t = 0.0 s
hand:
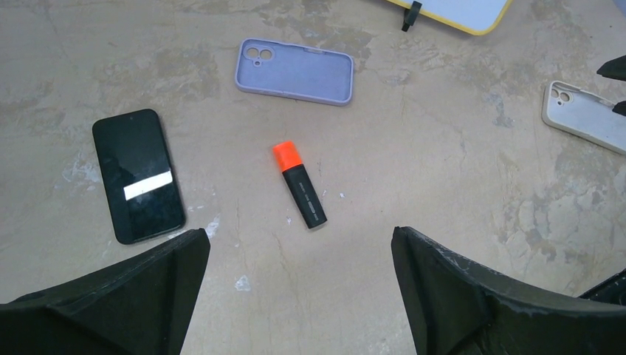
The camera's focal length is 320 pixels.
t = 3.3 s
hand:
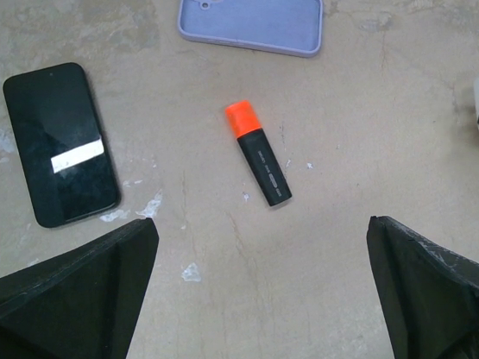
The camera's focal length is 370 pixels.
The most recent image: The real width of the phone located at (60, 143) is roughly 7.2 cm.
